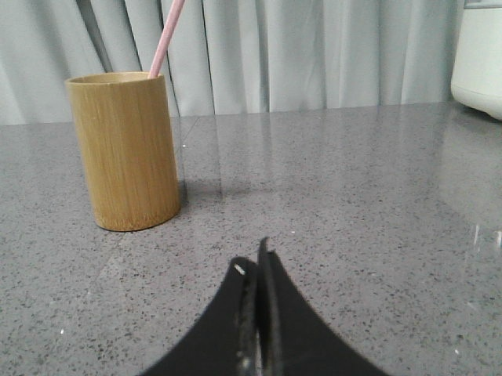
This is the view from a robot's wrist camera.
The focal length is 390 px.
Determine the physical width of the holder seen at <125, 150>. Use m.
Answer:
It's about 0.08 metres across.
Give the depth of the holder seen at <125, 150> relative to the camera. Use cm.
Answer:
The camera is 32 centimetres from the holder seen at <125, 150>.
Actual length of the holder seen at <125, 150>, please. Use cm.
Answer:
I'd guess 15 centimetres.
